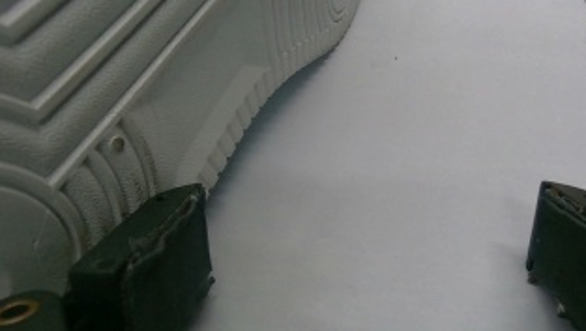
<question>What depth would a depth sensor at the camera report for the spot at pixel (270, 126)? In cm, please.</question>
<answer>The spot at pixel (270, 126) sits about 14.4 centimetres away.</answer>
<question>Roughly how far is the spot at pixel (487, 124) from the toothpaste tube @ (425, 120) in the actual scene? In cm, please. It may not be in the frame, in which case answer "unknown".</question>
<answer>unknown</answer>
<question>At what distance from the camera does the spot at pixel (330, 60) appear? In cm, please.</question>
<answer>It's 16.8 centimetres away.</answer>
